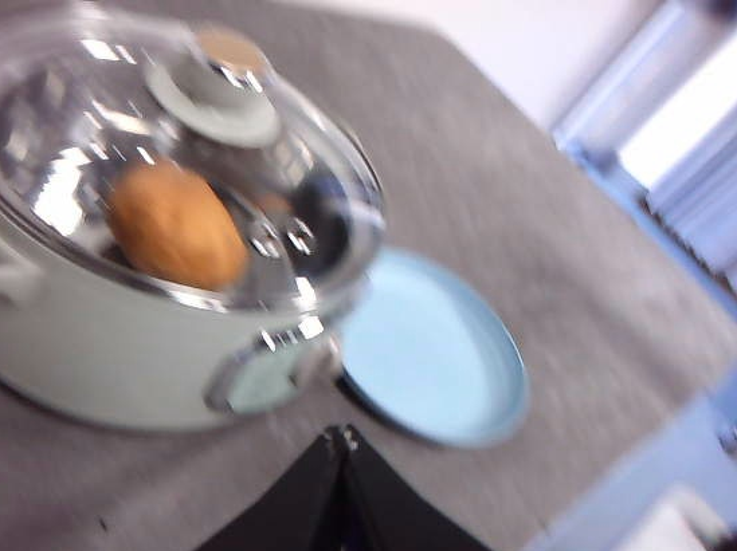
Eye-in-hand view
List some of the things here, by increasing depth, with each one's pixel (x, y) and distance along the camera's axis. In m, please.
- orange food item: [164, 217], 0.343 m
- light blue plate: [423, 350], 0.526 m

